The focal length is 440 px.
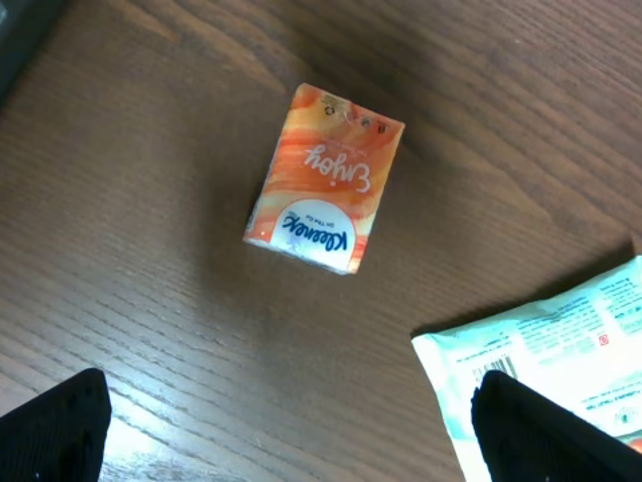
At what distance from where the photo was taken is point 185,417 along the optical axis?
0.659 ft

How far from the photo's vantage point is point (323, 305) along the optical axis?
0.218 m

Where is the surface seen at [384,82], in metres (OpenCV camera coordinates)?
(0.033, -0.084, 0.233)

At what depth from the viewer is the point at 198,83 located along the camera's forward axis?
211 mm

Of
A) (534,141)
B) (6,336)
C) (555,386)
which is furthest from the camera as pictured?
(534,141)

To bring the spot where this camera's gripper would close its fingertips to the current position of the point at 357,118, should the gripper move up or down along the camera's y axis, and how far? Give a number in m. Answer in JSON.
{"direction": "up", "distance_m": 0.089}

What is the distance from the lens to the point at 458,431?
0.221 meters

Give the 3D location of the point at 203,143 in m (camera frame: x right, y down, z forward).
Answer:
(-0.058, -0.048, 0.210)

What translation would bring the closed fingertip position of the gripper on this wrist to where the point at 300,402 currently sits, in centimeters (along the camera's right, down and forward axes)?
(-0.2, 4.5, 11.8)

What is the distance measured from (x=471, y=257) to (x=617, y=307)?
0.072 metres

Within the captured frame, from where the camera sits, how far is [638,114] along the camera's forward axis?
265 mm

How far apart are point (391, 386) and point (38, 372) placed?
0.169 meters

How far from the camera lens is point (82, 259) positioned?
19.5 cm

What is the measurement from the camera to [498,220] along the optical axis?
0.792ft

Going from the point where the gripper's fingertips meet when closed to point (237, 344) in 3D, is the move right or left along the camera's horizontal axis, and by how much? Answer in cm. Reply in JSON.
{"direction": "left", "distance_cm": 3.2}

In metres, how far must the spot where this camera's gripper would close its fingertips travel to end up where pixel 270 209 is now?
0.107

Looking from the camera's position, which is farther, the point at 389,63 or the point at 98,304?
the point at 389,63

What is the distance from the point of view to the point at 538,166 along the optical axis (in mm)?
249

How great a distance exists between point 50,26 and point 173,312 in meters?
0.150

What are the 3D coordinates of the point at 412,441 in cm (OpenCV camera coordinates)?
(4.6, 10.2, 22.4)

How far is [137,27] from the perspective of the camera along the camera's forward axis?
0.207m

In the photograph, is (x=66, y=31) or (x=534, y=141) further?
(x=534, y=141)

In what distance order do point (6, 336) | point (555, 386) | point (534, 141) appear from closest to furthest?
point (6, 336), point (555, 386), point (534, 141)

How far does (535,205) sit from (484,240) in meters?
0.036

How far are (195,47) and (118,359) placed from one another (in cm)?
15.6

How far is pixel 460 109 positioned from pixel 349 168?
0.087 meters
